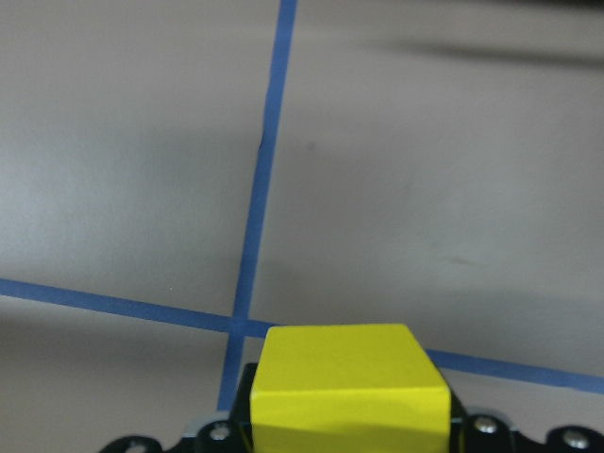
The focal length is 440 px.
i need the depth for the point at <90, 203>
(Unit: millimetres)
about 293 mm
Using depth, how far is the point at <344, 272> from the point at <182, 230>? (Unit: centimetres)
about 11.2 cm
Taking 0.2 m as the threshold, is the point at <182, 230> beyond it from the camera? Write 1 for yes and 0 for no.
1
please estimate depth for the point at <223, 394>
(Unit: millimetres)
about 290 mm
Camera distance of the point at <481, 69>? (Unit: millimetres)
about 286 mm
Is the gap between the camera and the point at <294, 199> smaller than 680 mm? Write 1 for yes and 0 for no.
1
